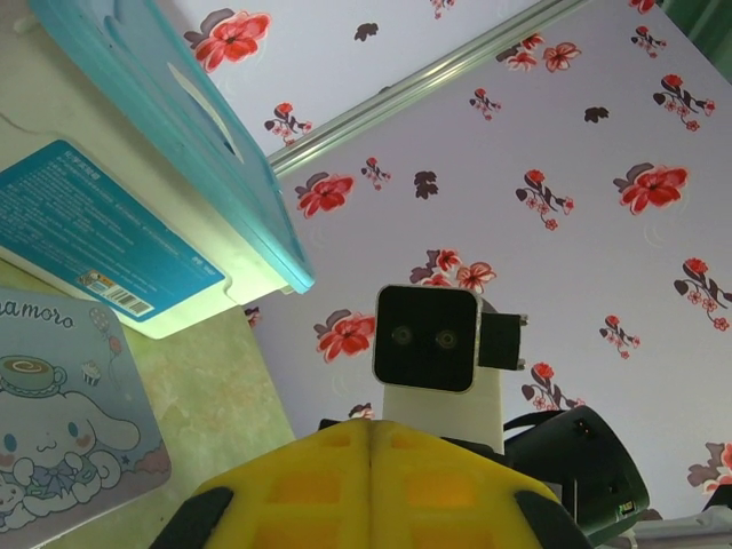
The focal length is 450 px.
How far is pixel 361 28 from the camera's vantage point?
2.344ft

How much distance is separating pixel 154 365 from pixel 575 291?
639 millimetres

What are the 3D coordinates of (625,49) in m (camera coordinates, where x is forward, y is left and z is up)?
(0.822, -0.479, 0.415)

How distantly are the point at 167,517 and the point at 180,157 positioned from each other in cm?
29.0

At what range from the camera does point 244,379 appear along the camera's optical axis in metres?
0.638

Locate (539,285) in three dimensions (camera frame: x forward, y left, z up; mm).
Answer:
(760, -293, -19)

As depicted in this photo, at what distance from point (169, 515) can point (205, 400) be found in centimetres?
15.4

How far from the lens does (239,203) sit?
0.351 m

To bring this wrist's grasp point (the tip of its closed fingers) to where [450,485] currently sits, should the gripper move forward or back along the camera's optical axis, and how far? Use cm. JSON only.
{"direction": "back", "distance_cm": 2.6}

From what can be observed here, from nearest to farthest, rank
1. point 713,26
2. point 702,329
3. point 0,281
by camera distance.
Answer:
point 0,281, point 702,329, point 713,26

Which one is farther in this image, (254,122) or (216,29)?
(254,122)

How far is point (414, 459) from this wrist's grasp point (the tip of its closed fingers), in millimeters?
24

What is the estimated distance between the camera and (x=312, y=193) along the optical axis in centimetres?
87.5

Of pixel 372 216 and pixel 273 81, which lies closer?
pixel 273 81

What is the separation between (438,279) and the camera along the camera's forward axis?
2.602 feet

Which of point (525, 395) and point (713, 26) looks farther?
point (713, 26)

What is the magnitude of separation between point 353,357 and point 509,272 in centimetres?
30.7

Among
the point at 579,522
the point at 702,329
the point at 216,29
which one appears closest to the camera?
the point at 579,522

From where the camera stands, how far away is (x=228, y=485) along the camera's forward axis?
0.212 feet

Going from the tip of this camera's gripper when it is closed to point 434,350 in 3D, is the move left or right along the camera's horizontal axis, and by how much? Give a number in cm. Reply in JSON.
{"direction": "right", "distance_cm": 2.6}

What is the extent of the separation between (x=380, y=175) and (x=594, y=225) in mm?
390

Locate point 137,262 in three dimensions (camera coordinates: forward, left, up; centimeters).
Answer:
(38.0, 19.4, 1.0)

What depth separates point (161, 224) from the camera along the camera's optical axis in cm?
35.7

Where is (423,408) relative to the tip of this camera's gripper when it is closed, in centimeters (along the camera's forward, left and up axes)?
(8.4, -2.2, -2.4)

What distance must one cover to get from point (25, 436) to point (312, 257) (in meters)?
0.648

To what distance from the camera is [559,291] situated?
75.2 cm

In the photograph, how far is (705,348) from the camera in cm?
69.0
